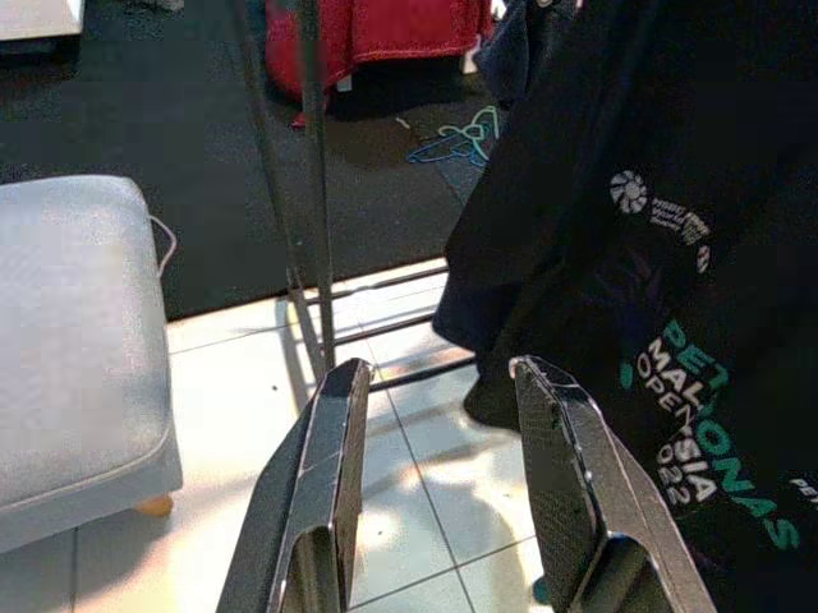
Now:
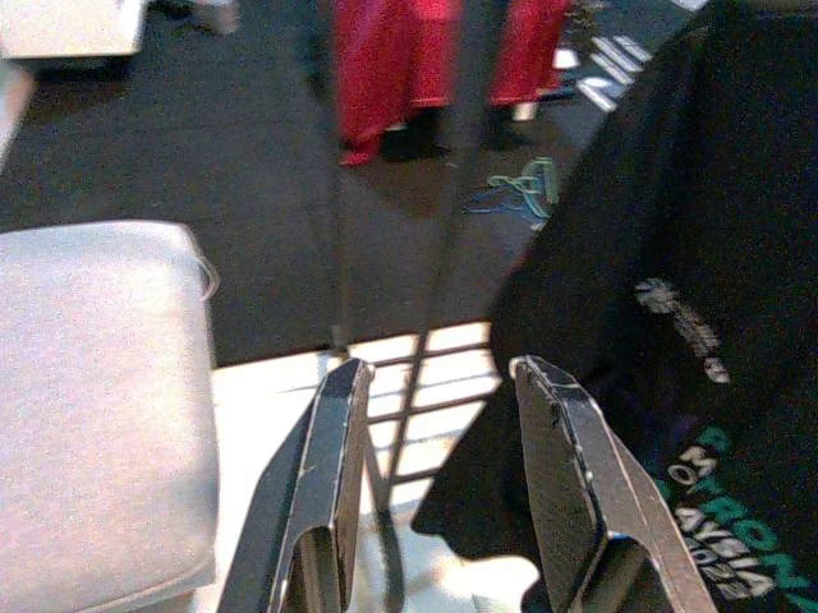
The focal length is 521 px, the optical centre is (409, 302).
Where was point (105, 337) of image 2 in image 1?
[55, 269]
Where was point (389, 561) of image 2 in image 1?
hidden
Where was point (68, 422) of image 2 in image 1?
[24, 339]
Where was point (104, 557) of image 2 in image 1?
[64, 445]
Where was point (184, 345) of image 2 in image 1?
[132, 273]
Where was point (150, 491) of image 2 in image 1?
[103, 389]
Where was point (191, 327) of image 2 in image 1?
[138, 259]
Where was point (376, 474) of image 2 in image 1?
hidden
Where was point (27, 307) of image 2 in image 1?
out of view
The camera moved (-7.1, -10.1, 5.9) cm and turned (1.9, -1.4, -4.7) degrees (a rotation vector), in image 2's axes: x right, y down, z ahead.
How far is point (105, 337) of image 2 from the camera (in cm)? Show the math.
Same point in image 1: (55, 269)
Lens distortion: small
Corrected for the turn = (55, 269) rotated by (-1.9, 1.4, 4.7) degrees = (77, 259)
Shift in y = 259 - 337 = -78 px
Pixels from centre = 259 - 302 = -43 px
Depth = (focal length · move down - pixels from centre · move ahead) / shift = (521 · (-10.1) - (-43) · 5.9) / (-78) = (-5262.1 - (-253.7)) / (-78) = -5008.4 / (-78) = 64.2 cm
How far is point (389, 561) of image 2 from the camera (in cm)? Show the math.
Same point in image 1: hidden, so can't triangulate
Depth by eye ≈ 72.2 cm
